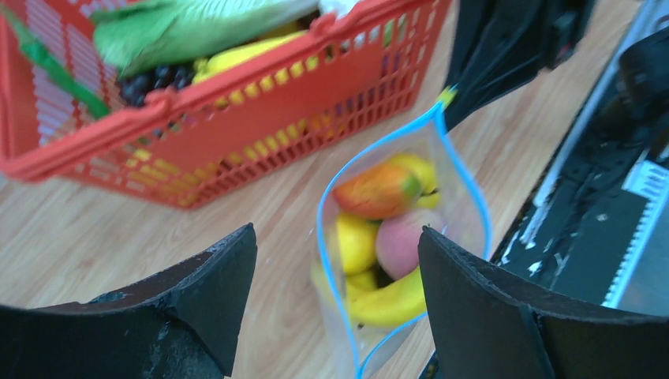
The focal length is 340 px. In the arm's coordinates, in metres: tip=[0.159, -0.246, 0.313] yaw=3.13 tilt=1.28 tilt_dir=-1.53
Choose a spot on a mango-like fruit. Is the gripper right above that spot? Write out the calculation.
Mango-like fruit: pixel (379, 195)
Where the gripper would land: (370, 285)
Gap right in the image ≈ 0.013 m
Gap up in the image ≈ 0.067 m
Image right, in the arm's axes = (cos(yaw), sin(yaw)) = (cos(3.13), sin(3.13)) = (-1.000, 0.012)
Image up, in the arm's axes = (-sin(yaw), cos(yaw)) = (-0.012, -1.000)
Move = gap right × image right + gap up × image up = 0.013 × (-1.000, 0.012) + 0.067 × (-0.012, -1.000) = (-0.014, -0.067) m
New position = tip + move = (0.159, -0.246) + (-0.014, -0.067) = (0.145, -0.313) m
Length of the move = √((-0.014)² + (-0.067)²) = 0.068 m
Lined up (within 0.02 m)? 0.068 ≥ 0.02, so no
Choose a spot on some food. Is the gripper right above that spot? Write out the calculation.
Food: pixel (400, 229)
Where the gripper would land: (370, 285)
Gap right in the image ≈ 0.029 m
Gap up in the image ≈ 0.045 m
Image right, in the arm's axes = (cos(yaw), sin(yaw)) = (cos(3.13), sin(3.13)) = (-1.000, 0.012)
Image up, in the arm's axes = (-sin(yaw), cos(yaw)) = (-0.012, -1.000)
Move = gap right × image right + gap up × image up = 0.029 × (-1.000, 0.012) + 0.045 × (-0.012, -1.000) = (-0.030, -0.045) m
New position = tip + move = (0.159, -0.246) + (-0.030, -0.045) = (0.129, -0.291) m
Length of the move = √((-0.030)² + (-0.045)²) = 0.054 m
Lined up (within 0.02 m)? 0.054 ≥ 0.02, so no
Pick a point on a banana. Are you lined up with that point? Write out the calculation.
Banana: pixel (405, 159)
Where the gripper would land: (370, 285)
Gap right in the image ≈ 0.036 m
Gap up in the image ≈ 0.092 m
Image right, in the arm's axes = (cos(yaw), sin(yaw)) = (cos(3.13), sin(3.13)) = (-1.000, 0.012)
Image up, in the arm's axes = (-sin(yaw), cos(yaw)) = (-0.012, -1.000)
Move = gap right × image right + gap up × image up = 0.036 × (-1.000, 0.012) + 0.092 × (-0.012, -1.000) = (-0.037, -0.092) m
New position = tip + move = (0.159, -0.246) + (-0.037, -0.092) = (0.122, -0.338) m
Length of the move = √((-0.037)² + (-0.092)²) = 0.099 m
Lined up (within 0.02 m)? 0.099 ≥ 0.02, so no
